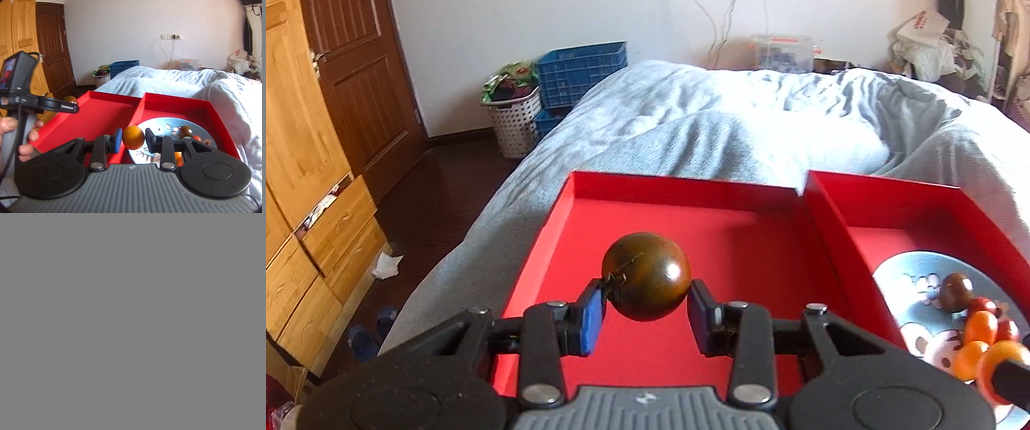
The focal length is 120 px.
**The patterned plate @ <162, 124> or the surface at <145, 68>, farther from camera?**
surface at <145, 68>

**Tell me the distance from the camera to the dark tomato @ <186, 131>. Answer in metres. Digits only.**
0.27

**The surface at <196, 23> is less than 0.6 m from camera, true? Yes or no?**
no

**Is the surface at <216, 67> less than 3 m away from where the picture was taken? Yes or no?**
yes

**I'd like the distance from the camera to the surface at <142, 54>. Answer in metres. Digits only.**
2.00

